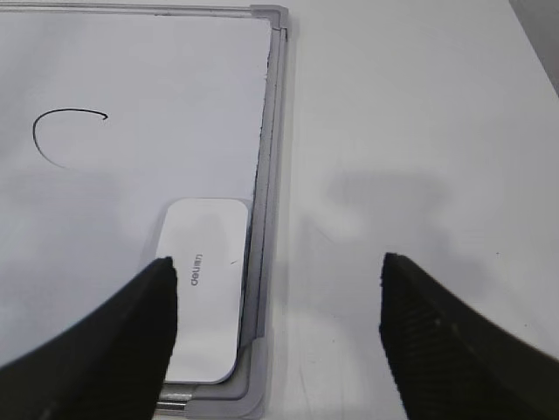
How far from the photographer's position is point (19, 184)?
37.1 centimetres

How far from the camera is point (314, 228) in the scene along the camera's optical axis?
354 millimetres

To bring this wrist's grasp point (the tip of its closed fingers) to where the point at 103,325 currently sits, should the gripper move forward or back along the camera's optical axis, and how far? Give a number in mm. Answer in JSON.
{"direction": "back", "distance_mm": 38}

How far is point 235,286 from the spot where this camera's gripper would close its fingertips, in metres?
0.17

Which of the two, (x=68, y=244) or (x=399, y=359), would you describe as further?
(x=68, y=244)

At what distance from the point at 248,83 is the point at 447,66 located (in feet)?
0.73

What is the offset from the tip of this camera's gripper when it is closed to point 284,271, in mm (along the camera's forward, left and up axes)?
(210, -3, -35)

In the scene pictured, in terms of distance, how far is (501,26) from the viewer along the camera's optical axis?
52.2 centimetres

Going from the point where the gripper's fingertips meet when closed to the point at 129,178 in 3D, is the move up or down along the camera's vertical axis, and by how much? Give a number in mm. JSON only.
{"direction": "up", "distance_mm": 39}

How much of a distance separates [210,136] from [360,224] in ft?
0.53

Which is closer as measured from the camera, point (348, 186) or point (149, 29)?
point (348, 186)

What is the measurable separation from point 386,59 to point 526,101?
5.94 inches

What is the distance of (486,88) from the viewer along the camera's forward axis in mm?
456

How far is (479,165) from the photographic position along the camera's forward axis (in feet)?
1.29

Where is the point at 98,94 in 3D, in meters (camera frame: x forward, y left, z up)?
(0.440, 0.187, 0.102)

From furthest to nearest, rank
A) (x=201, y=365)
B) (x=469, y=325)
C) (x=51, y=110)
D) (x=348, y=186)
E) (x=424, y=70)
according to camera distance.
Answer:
1. (x=424, y=70)
2. (x=51, y=110)
3. (x=348, y=186)
4. (x=201, y=365)
5. (x=469, y=325)

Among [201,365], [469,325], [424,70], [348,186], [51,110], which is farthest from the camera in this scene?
[424,70]

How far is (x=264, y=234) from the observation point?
1.126 ft

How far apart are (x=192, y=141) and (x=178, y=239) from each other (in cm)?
12.9

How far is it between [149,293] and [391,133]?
359 millimetres

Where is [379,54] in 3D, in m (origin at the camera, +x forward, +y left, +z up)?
(0.491, -0.112, 0.159)

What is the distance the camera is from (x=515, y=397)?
0.197 feet

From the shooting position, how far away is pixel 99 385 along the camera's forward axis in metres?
0.07

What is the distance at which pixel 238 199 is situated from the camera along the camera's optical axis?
0.36m

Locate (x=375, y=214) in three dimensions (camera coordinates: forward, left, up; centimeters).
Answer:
(36.3, -7.9, -1.8)

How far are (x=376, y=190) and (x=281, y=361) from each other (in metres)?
0.17

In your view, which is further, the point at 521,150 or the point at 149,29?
the point at 149,29
